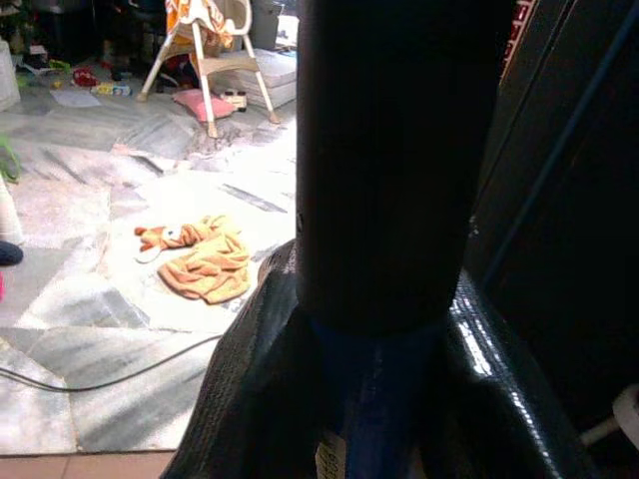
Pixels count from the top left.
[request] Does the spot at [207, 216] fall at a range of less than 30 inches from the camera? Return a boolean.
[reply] False
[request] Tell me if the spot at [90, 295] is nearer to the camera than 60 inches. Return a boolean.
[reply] True
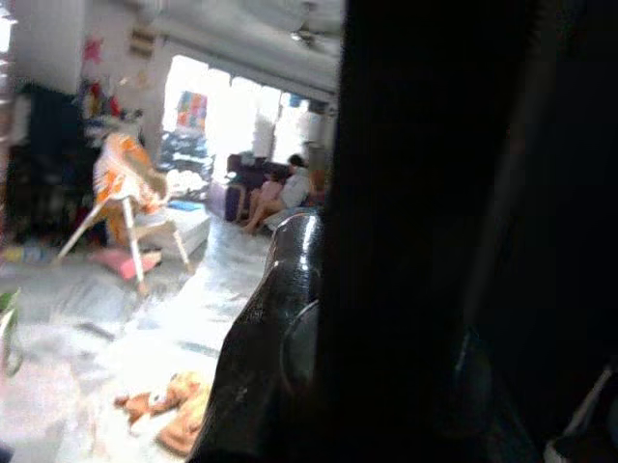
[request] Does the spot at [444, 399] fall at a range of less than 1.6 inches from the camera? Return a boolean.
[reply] False
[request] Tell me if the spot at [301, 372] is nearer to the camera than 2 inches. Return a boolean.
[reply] False
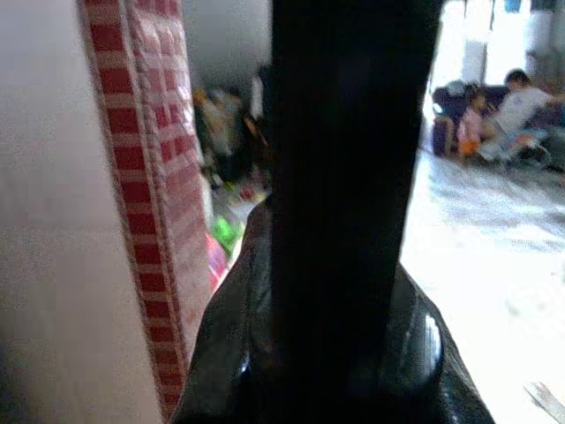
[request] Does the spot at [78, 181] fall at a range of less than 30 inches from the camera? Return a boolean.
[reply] True
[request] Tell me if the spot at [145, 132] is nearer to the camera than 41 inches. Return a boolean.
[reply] True
